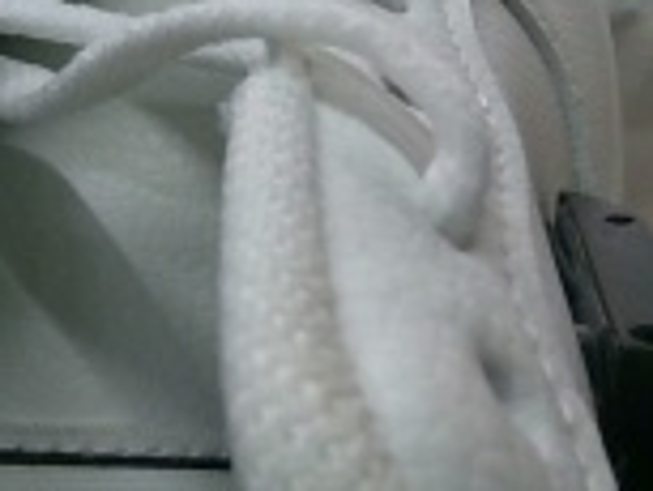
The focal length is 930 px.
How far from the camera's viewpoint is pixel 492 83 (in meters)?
0.090

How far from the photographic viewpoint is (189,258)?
0.325 ft

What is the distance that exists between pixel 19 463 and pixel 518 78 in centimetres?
7.0

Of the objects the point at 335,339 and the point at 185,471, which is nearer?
the point at 335,339

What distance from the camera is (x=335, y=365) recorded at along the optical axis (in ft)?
0.205

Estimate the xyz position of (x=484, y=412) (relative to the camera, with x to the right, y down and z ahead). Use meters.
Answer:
(0.011, 0.011, 0.062)

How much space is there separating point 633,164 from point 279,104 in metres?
0.367

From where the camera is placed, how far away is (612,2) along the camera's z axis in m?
0.550

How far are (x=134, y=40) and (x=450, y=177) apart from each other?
0.037 metres

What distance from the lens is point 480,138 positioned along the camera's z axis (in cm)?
8.2

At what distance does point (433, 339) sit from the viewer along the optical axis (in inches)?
2.56

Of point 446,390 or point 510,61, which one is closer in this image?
point 446,390

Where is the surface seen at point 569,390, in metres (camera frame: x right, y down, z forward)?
(0.019, 0.011, 0.071)

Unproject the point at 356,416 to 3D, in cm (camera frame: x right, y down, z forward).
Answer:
(0.2, 1.1, 6.0)

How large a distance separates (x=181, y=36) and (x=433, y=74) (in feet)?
0.085

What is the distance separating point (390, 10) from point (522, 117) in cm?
2.4

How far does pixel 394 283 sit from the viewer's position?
0.225ft

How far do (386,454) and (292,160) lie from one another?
0.091ft

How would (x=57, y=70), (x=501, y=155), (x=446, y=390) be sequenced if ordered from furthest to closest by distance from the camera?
(x=57, y=70), (x=501, y=155), (x=446, y=390)

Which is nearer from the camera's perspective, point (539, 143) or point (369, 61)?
point (369, 61)

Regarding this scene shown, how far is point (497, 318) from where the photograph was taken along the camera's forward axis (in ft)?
0.229

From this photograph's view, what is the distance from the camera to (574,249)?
0.099 m

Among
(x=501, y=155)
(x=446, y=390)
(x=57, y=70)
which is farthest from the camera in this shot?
(x=57, y=70)
